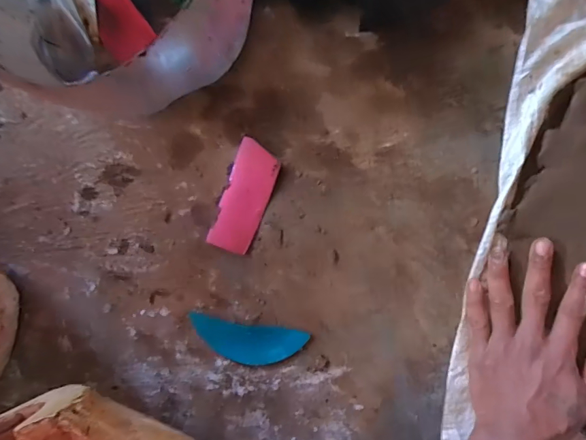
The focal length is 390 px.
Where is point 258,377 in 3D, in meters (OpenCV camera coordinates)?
(-0.036, 0.165, 0.407)

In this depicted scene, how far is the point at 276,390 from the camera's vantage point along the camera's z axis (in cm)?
40.6

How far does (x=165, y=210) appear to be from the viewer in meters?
0.406

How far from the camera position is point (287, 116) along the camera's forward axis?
384mm

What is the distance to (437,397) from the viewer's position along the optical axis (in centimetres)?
38.7

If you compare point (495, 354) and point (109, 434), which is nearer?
point (109, 434)

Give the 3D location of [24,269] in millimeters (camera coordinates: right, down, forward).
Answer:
(-274, 51, 418)

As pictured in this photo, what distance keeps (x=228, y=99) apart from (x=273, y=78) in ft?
0.161

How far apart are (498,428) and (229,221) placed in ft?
1.036

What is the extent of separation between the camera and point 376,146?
1.238ft

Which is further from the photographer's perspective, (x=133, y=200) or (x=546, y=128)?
(x=133, y=200)

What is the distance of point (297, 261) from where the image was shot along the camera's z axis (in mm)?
394

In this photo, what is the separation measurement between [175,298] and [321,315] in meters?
0.152

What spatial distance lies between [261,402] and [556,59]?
43.7 cm

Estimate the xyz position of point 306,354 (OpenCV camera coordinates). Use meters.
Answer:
(0.014, 0.138, 0.397)

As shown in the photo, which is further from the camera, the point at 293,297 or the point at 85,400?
the point at 293,297

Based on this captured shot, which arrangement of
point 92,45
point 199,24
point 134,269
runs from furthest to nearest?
point 134,269 > point 92,45 > point 199,24

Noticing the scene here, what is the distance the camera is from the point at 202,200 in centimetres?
40.3

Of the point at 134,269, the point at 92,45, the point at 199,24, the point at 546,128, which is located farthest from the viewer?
the point at 134,269

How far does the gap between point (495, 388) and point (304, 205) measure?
0.249 meters

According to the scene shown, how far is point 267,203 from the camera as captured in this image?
39.2 centimetres

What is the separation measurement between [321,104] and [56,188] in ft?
0.925

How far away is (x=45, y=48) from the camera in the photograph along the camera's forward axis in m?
0.379
